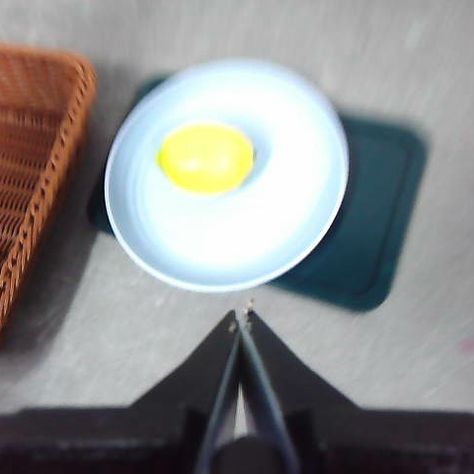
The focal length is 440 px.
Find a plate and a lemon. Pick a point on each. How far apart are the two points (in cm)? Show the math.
Plate: at (229, 241), depth ≈ 36.1 cm
Lemon: at (205, 157), depth ≈ 33.0 cm
Difference in the image plane ≈ 6.5 cm
Depth difference = 36.1 - 33.0 = 3.1 cm
Total distance = sqrt(difference in the image plane^2 + depth difference^2) = sqrt(6.5^2 + 3.1^2) = 7.2 cm
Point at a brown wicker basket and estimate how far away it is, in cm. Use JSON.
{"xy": [3, 109], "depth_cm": 43.3}
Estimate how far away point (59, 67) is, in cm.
37.5
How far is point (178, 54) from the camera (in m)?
0.436
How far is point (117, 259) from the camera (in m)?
0.384
